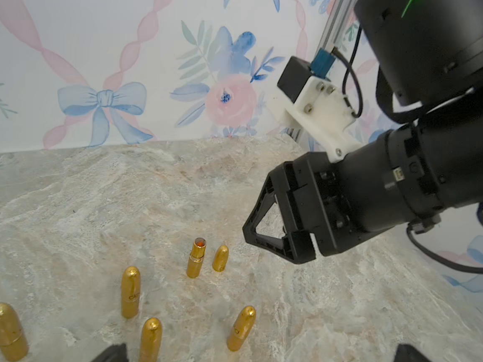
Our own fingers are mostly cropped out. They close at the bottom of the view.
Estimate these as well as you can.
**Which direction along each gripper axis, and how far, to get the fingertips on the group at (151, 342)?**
left: 0.104 meters, then down: 0.147 meters, then forward: 0.115 meters

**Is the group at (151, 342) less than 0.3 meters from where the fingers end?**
yes

